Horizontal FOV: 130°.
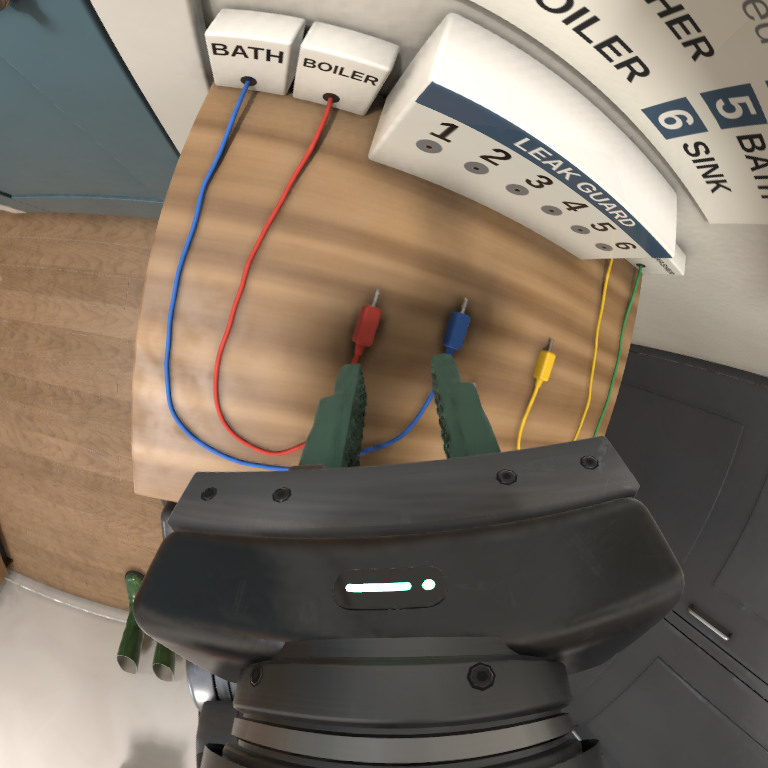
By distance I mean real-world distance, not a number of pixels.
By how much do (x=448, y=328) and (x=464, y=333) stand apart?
1.4cm

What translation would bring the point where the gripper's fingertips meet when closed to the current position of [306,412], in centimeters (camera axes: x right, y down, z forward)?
(-6.8, 2.6, 9.8)

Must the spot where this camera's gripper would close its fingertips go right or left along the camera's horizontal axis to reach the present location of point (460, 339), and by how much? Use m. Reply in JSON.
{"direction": "right", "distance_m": 0.056}

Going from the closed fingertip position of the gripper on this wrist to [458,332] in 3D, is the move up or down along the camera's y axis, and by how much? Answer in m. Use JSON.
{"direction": "up", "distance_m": 0.039}

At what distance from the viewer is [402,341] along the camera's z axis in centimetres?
27.2

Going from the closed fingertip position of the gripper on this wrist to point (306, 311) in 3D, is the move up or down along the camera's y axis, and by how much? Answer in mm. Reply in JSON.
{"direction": "up", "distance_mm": 51}

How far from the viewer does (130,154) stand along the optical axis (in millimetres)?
319

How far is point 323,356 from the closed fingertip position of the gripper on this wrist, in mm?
108

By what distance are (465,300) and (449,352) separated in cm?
4.6

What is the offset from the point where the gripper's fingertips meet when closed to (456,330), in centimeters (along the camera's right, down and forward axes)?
(5.2, -4.0, 10.6)

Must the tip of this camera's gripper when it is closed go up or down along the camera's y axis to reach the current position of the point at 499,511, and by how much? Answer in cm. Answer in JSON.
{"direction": "down", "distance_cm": 2.8}

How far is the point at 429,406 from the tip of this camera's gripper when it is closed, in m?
0.137

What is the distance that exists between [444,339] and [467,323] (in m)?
0.024

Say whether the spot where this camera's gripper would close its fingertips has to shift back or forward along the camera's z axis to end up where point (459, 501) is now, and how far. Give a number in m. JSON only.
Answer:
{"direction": "back", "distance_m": 0.099}

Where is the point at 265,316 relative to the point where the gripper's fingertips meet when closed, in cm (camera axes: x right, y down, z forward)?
(-9.4, -4.6, 7.1)

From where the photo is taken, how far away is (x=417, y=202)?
24.7 centimetres

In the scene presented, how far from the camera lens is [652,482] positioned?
91.0cm

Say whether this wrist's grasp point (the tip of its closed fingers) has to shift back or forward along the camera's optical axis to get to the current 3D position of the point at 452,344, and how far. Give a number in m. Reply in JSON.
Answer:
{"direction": "forward", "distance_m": 0.108}

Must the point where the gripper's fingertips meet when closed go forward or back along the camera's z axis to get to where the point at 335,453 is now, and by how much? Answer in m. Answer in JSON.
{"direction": "back", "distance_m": 0.060}

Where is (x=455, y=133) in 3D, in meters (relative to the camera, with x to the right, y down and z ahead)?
(0.043, -0.151, 0.162)
